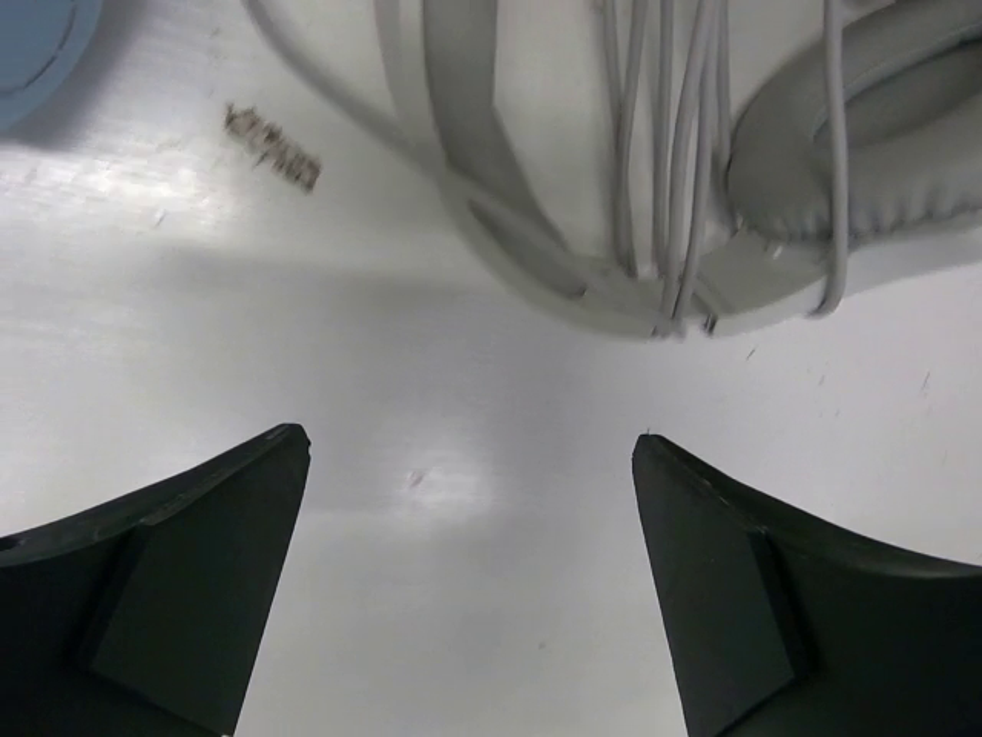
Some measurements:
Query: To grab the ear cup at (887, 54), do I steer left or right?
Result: right
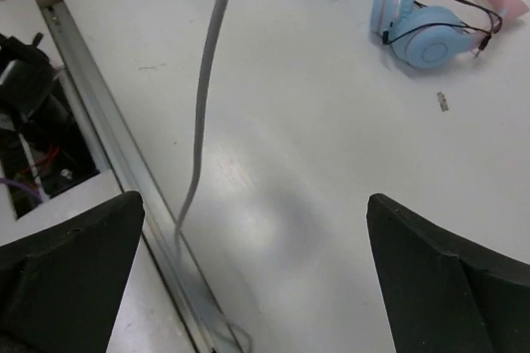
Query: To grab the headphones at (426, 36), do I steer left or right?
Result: right
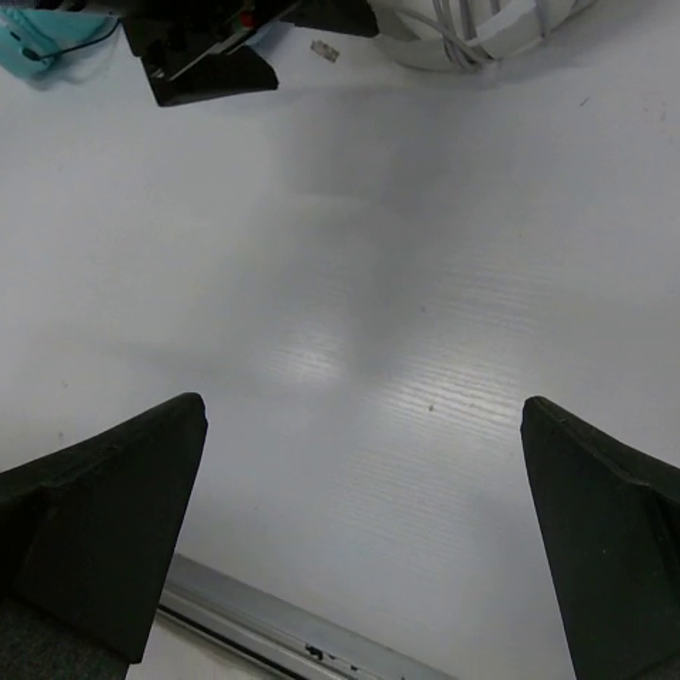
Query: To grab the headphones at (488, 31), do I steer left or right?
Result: right
